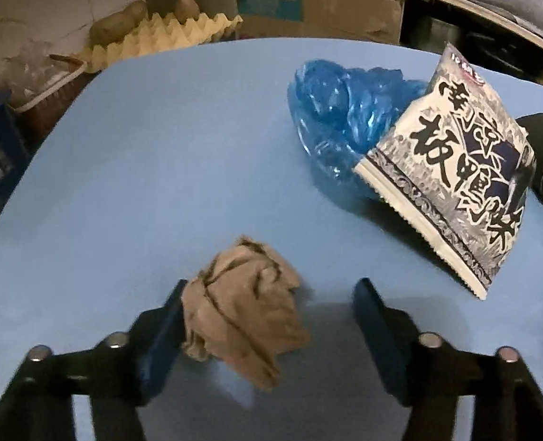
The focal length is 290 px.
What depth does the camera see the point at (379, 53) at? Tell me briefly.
From the lens, the point at (379, 53) is about 26.7 centimeters away.

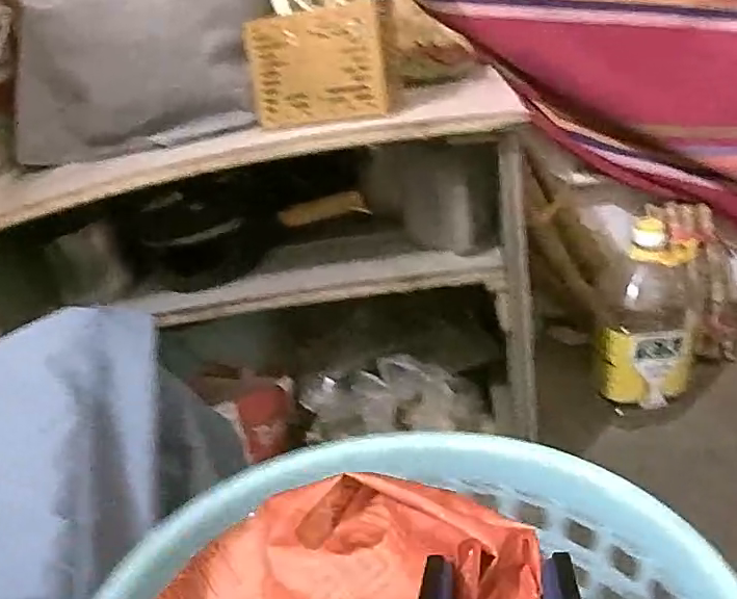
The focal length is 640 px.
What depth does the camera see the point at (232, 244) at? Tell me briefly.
From the lens, the point at (232, 244) is about 84.3 centimeters away.

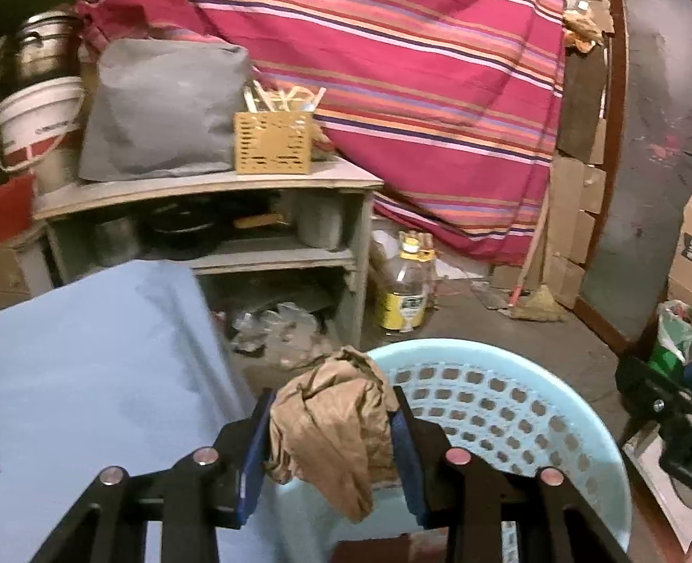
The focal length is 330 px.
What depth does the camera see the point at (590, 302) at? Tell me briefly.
From the lens, the point at (590, 302) is about 125.5 centimeters away.

